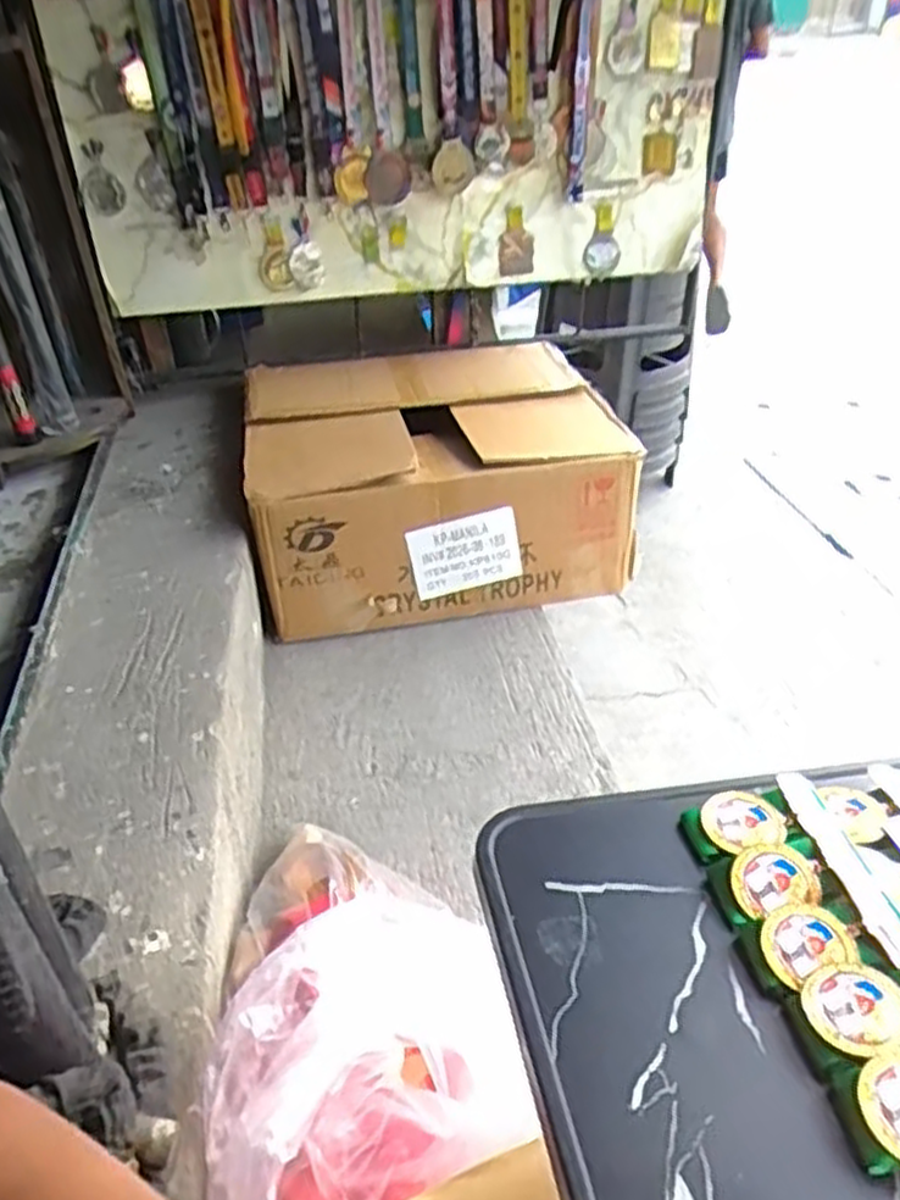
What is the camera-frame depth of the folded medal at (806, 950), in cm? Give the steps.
Edges: (750, 969), (845, 925)
Physical span across the line of sight ≈ 4.4 cm
Apparent span = √((845 - 750)² + (969 - 925)²) = 105 px
Focal length ≈ 870 px
Distance = focal length × physical span / apparent span = 870 × 4.4 / 105 = 36.5 cm
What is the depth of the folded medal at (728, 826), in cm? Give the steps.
Edges: (685, 838), (781, 812)
Physical span across the line of sight ≈ 4.8 cm
Apparent span = √((781 - 685)² + (838 - 812)²) = 99 px
Distance = focal length × physical span / apparent span = 870 × 4.8 / 99 = 42.2 cm
